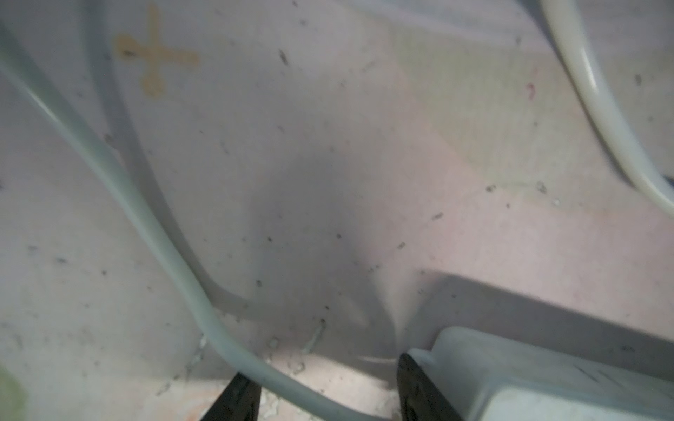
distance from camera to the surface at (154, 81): 7.4 cm
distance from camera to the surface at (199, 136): 7.8 cm
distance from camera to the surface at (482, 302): 10.1 cm
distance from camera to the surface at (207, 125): 7.8 cm
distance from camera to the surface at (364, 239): 9.0 cm
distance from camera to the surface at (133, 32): 7.1 cm
